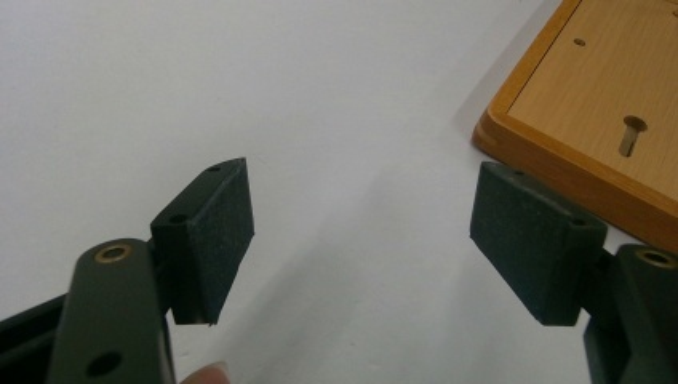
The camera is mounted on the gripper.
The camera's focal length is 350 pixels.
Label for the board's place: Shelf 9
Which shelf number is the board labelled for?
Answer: The board is labelled for shelf 9.
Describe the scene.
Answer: Two dark gripper fingers reach in from the left and right over a plain, pale surface. At the upper right is part of a brown wooden board with a rounded corner, a raised border and a keyhole-shaped slot. A bit of what looks like a fingertip shows at the bottom edge.
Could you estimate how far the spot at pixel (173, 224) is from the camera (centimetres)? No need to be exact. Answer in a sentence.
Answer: I'd estimate 7 cm.
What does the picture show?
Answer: An open dark gripper above a pale surface, with the corner of a wooden board at the upper right.
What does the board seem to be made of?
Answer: Wood, or something wood-like
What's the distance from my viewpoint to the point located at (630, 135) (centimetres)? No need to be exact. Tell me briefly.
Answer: About 15 cm from the camera.
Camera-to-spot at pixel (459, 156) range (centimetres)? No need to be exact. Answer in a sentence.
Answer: Its depth is about 17 cm.
